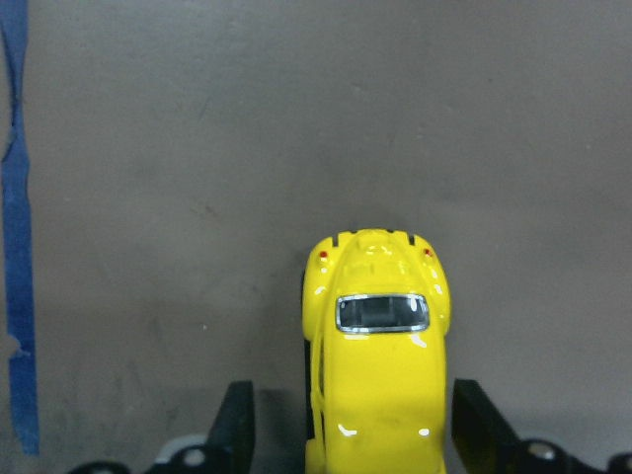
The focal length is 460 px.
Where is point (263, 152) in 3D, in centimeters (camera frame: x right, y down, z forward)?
(-2.0, -2.8, 15.5)

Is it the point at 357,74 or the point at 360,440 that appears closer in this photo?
the point at 360,440

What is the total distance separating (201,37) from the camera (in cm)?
15.0

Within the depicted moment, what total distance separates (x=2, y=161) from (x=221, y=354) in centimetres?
10.1

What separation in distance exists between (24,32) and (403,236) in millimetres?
142

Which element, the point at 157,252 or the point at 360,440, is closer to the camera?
the point at 360,440

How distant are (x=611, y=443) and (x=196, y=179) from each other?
0.593ft

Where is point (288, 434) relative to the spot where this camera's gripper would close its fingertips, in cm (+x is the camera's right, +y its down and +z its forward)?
(-2.3, 1.4, 1.0)

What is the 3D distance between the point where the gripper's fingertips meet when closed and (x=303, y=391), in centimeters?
1.9

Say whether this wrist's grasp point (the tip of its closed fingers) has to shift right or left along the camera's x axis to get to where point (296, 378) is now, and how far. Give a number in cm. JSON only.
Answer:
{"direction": "left", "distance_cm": 2.0}

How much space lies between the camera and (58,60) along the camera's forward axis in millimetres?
151

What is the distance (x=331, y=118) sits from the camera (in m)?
0.153

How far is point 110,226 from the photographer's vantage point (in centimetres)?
15.9

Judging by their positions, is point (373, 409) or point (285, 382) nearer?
point (373, 409)

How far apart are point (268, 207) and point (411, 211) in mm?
50

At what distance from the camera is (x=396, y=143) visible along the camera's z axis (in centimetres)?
15.5

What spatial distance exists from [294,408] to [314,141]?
9.7 centimetres

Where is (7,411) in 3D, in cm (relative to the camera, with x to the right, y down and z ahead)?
(-11.7, 6.6, 16.9)

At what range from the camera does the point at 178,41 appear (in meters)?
0.150

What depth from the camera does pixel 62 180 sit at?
157mm

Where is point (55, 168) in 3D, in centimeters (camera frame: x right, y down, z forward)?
(-9.1, -2.3, 15.6)

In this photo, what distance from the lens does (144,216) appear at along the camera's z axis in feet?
0.520

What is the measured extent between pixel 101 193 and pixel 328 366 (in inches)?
3.86

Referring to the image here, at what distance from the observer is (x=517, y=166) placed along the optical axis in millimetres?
155
